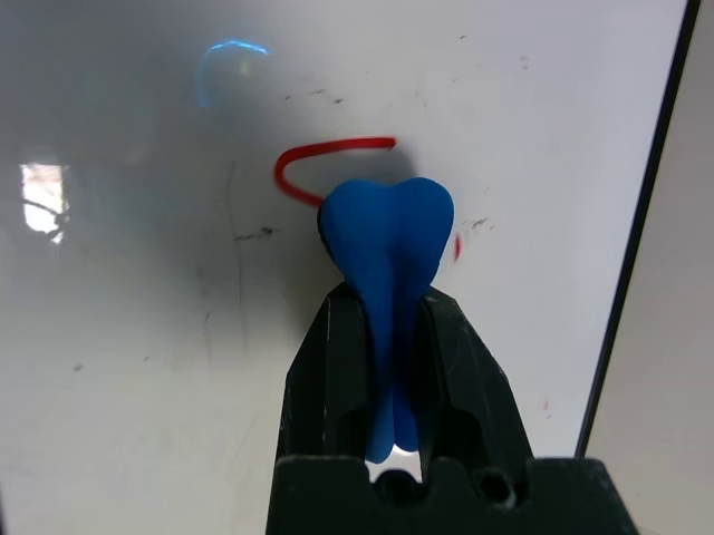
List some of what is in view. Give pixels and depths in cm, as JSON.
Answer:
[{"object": "whiteboard", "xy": [134, 334], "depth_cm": 12.9}, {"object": "blue eraser", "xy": [386, 239], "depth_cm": 10.8}]

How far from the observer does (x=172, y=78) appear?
114 mm

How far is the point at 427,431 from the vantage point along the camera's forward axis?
0.297ft

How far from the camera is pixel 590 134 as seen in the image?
14.2 centimetres

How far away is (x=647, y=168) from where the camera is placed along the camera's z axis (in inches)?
6.18

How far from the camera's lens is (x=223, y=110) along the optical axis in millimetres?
118

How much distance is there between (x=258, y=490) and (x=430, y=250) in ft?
0.346

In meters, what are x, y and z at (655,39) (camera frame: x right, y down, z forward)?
(0.097, -0.072, 0.138)

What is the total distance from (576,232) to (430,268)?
0.236 feet

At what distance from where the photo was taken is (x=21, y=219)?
115 millimetres

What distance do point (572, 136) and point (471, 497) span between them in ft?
0.403

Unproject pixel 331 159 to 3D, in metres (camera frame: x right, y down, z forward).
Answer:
(-0.005, -0.031, 0.127)

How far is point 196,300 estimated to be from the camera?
0.130 metres

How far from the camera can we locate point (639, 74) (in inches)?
5.51

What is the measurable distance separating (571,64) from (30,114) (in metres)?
0.153
